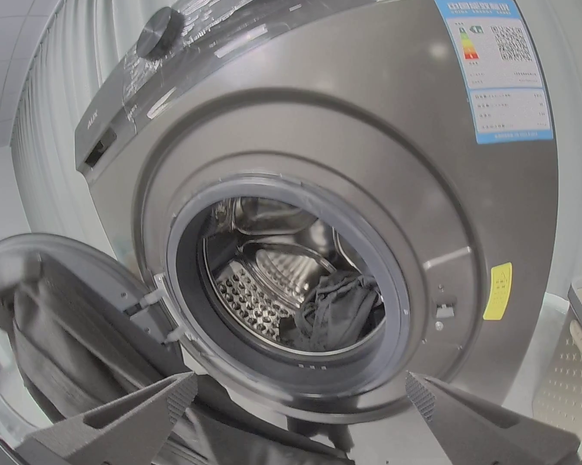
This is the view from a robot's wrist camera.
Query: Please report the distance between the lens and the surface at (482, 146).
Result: 12.1 cm.
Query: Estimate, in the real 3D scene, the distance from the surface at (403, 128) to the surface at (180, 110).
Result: 20.1 cm or so.
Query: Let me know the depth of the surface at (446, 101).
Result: The depth is 12.3 cm.
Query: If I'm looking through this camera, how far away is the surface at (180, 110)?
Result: I'd estimate 19.9 cm.
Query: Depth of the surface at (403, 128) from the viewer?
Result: 14.2 cm.
